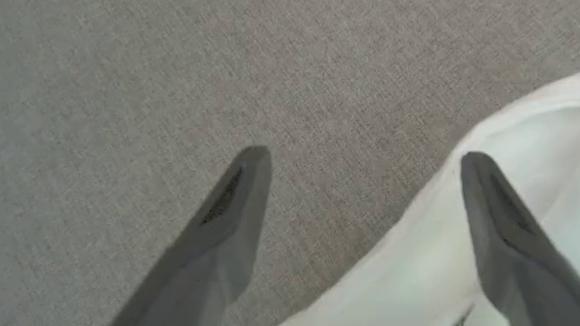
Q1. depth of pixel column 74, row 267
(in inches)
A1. In camera coordinates, pixel column 74, row 267 has a depth of 8.2 in.

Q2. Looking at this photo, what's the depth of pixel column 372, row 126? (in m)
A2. Looking through the camera, pixel column 372, row 126 is about 0.187 m away.

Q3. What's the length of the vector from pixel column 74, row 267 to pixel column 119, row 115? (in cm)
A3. Measured point to point, pixel column 74, row 267 and pixel column 119, row 115 are 6.4 cm apart.

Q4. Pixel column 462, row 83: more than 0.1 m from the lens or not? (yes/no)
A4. yes

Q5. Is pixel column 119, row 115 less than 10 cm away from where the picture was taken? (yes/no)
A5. no

